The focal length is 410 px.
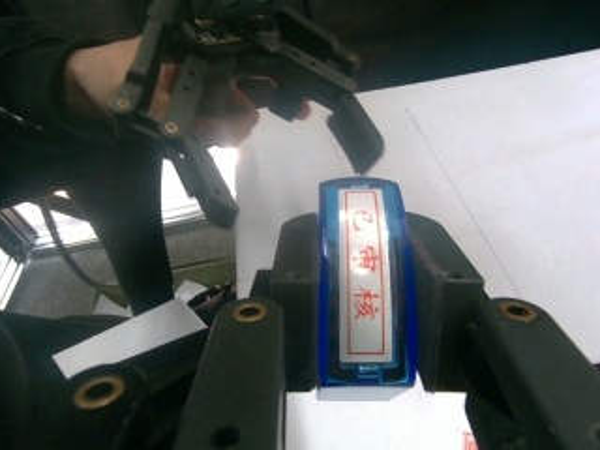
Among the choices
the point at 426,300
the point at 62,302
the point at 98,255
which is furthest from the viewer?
the point at 98,255

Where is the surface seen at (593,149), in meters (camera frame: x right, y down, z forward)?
(0.278, -0.072, 0.369)

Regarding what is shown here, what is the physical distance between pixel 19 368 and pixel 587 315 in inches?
14.84

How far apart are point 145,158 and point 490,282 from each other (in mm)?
326

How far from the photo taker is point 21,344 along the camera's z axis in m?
0.31

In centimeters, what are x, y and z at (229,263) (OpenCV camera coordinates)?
(-21.8, 12.0, 129.1)

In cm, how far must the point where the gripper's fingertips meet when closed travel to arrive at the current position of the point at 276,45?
14.5

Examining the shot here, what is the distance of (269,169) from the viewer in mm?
420

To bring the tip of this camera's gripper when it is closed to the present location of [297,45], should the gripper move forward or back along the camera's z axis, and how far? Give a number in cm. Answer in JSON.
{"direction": "forward", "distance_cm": 11.6}

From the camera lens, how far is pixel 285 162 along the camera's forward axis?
424mm

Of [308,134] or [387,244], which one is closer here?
[387,244]

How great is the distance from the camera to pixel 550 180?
0.35 metres

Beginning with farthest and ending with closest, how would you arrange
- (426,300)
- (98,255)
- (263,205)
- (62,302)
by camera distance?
(98,255) > (62,302) > (263,205) > (426,300)

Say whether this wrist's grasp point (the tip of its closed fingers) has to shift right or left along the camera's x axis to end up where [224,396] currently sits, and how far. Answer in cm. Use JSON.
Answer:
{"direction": "left", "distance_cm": 2.5}

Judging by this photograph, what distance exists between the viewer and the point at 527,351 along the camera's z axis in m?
0.06

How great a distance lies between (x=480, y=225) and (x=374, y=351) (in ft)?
0.91

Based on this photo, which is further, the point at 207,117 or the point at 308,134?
the point at 308,134

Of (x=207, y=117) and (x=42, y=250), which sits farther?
(x=42, y=250)

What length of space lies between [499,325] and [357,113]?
0.562 feet

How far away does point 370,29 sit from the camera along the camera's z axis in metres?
1.16

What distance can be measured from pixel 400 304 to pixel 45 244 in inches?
66.25

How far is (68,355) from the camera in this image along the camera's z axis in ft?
1.00

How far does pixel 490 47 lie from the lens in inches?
46.44

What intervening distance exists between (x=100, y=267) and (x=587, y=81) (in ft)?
4.52

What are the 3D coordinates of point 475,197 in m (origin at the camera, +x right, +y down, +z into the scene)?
(0.154, -0.024, 0.349)

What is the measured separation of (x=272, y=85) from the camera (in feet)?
0.75

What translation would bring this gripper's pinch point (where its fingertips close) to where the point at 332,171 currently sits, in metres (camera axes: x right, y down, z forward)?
(0.018, -0.059, 0.291)
